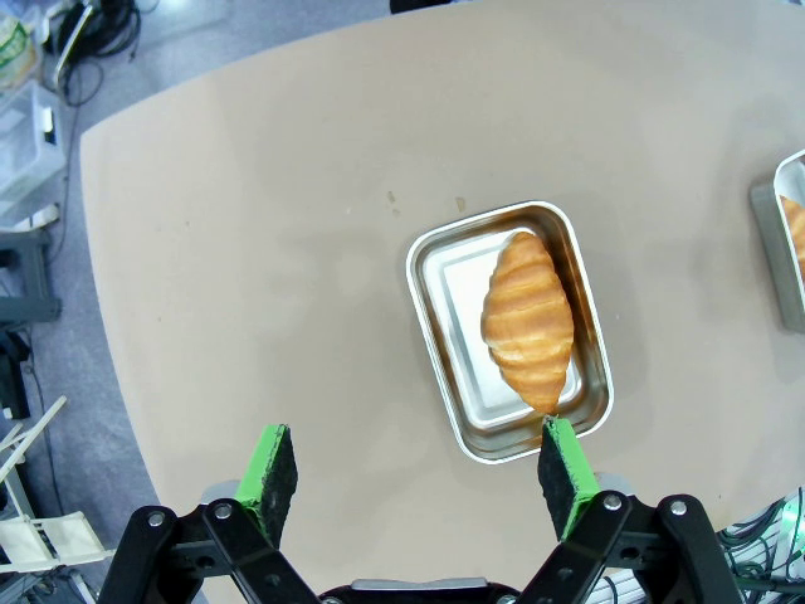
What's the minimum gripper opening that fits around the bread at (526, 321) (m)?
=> 0.070m, roughly.
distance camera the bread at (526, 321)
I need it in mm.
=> The depth is 330mm.
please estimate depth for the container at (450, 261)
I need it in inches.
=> It's roughly 14.5in from the lens.
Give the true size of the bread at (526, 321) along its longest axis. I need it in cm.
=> Probably 13.5cm.
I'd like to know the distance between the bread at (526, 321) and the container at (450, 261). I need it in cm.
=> Best guess: 8.0cm.
